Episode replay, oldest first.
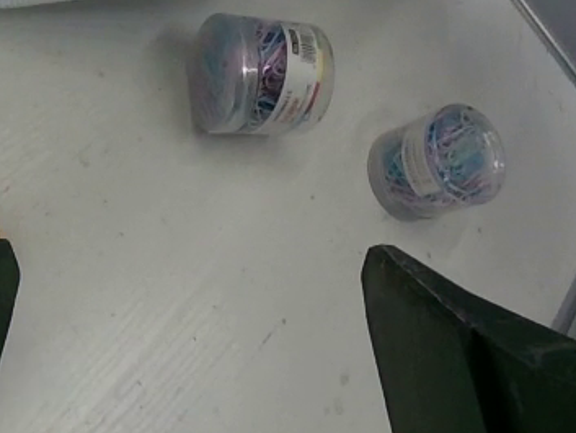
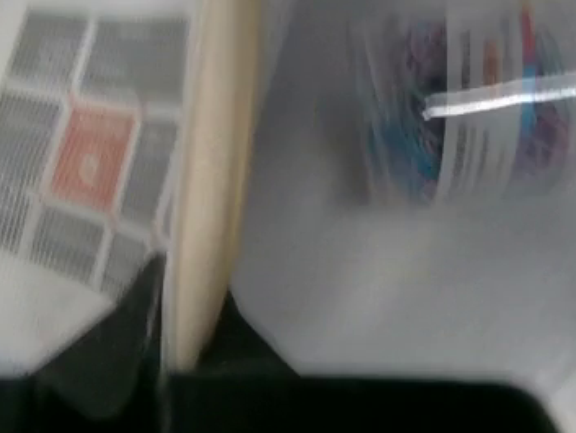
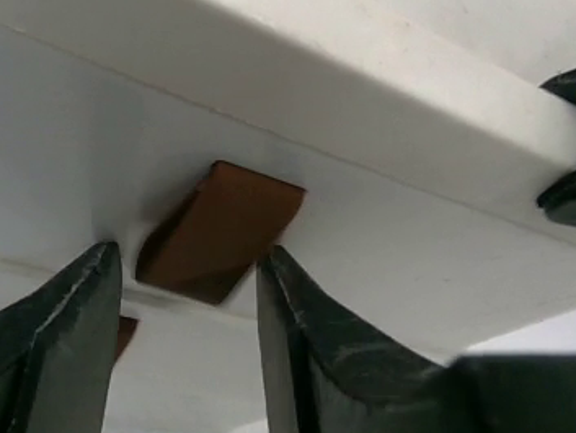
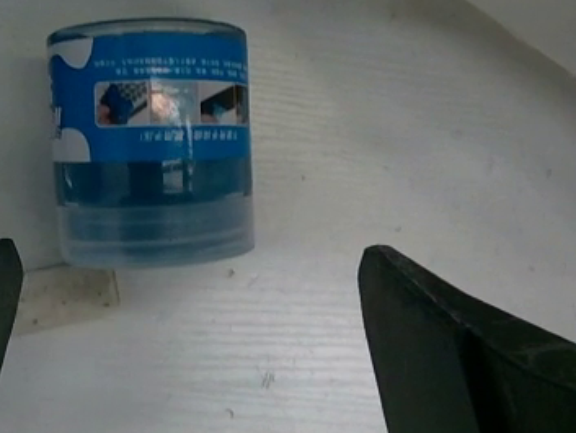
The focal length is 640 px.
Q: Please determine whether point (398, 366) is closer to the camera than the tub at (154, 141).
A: Yes
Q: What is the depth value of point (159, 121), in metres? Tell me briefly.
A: Depth: 0.175 m.
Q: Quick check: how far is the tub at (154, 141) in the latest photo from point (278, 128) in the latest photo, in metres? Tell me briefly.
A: Somewhere around 0.079 m.
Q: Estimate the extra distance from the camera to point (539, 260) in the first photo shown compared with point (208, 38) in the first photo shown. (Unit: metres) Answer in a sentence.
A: It's 0.154 m deeper.
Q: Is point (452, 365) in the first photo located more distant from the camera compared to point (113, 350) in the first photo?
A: No
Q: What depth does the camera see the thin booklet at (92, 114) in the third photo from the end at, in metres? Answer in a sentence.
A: The depth is 0.233 m.
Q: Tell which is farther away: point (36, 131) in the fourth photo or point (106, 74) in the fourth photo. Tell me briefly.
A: Point (36, 131) in the fourth photo.
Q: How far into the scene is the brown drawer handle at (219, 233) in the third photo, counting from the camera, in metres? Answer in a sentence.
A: That's 0.129 m.
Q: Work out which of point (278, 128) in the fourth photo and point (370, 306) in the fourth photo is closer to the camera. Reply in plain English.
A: Point (370, 306) in the fourth photo, by the look of it.
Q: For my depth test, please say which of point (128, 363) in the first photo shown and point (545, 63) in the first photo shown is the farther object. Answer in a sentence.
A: Point (545, 63) in the first photo shown is further.
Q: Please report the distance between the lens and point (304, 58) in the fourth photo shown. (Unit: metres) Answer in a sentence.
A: I'd say 0.244 m.
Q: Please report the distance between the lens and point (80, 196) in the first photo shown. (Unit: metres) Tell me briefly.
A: Around 0.294 m.
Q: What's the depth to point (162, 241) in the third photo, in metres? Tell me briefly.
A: 0.133 m or so.
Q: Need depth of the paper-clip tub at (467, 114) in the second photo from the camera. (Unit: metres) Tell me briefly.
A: 0.159 m from the camera.
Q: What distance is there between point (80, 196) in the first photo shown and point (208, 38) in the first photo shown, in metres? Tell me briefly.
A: Straight line: 0.101 m.
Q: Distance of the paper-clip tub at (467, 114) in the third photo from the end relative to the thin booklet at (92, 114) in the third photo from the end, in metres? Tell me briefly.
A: Around 0.139 m, point to point.
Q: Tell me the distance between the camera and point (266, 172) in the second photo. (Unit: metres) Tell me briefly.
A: About 0.223 m.
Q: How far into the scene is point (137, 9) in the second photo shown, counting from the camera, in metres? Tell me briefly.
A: Maybe 0.235 m.
